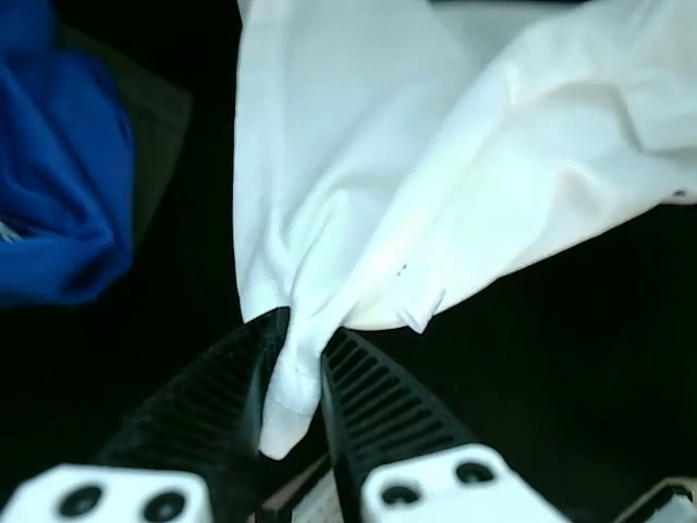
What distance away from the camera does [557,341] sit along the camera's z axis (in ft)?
0.945

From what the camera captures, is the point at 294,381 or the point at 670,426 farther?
the point at 670,426

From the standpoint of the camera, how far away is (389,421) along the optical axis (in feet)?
0.299

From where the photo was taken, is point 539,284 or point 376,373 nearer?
point 376,373

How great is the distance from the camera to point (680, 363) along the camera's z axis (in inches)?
11.37

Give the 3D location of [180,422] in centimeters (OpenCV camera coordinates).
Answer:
(-3.0, 2.9, 8.8)

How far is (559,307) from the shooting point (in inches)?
11.21

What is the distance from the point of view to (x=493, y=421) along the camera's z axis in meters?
0.294

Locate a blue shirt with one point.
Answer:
(53, 196)

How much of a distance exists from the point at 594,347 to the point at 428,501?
0.255 m

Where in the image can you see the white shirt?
[437, 184]

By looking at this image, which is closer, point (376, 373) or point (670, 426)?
point (376, 373)

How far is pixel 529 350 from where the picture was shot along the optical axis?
0.289m

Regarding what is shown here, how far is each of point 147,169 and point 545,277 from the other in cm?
23.2

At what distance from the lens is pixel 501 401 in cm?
29.4

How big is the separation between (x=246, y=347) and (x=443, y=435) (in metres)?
0.051

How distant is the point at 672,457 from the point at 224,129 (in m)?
0.327

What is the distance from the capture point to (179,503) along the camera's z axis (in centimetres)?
7.0

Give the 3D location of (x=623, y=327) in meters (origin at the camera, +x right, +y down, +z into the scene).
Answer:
(0.160, 0.038, 0.286)
